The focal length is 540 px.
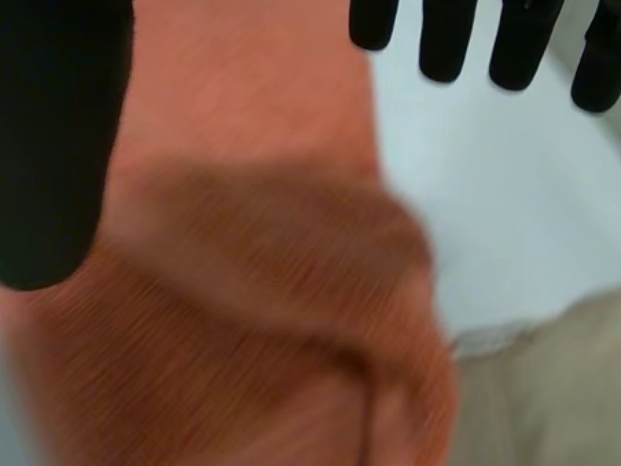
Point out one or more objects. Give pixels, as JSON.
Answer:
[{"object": "towel", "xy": [234, 380]}]

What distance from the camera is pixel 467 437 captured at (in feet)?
0.624

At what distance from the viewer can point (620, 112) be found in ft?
1.899

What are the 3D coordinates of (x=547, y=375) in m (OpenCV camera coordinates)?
(0.089, 0.054, 0.196)

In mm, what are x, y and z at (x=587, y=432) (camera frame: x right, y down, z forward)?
(96, 69, 178)

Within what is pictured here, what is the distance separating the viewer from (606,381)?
0.191m

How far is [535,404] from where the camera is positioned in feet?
0.620

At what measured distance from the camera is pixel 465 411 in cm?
19.5

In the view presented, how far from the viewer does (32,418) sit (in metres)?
0.171

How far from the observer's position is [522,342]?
209mm

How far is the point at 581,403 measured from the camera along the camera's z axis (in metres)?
0.186
